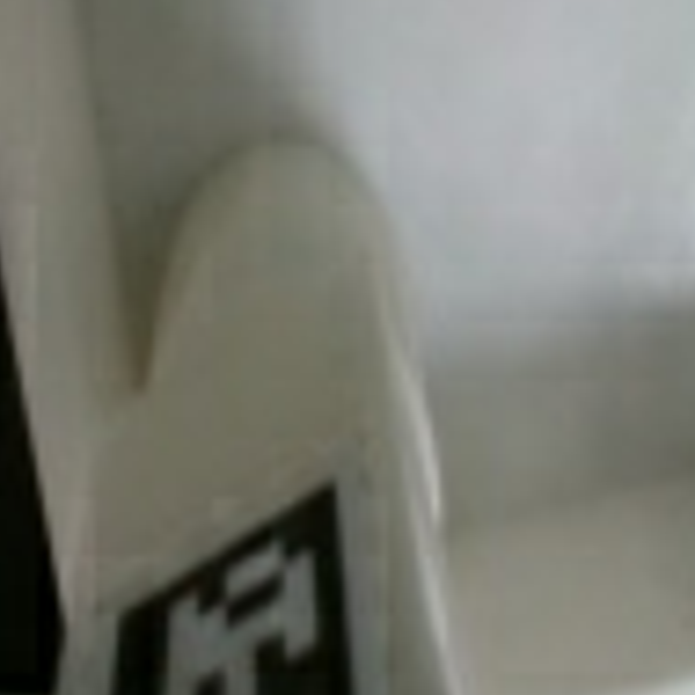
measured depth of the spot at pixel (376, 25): 0.14m
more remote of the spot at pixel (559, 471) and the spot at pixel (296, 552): The spot at pixel (559, 471)
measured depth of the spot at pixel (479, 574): 0.15m
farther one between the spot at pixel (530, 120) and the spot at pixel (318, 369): The spot at pixel (530, 120)
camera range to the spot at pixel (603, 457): 0.15m
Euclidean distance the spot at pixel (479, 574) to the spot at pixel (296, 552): 0.06m
